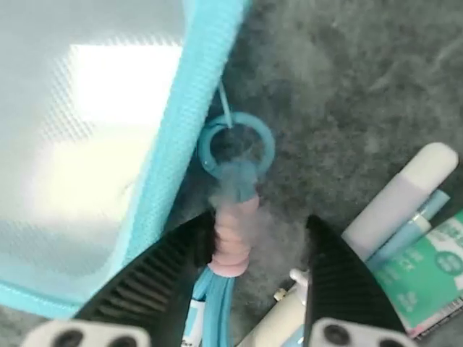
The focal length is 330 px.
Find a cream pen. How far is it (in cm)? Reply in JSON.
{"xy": [396, 204], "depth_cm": 11.5}
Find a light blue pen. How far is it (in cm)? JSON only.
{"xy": [417, 227], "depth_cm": 11.4}
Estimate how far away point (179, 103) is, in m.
0.10
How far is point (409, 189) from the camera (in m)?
0.11
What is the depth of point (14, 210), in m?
0.13
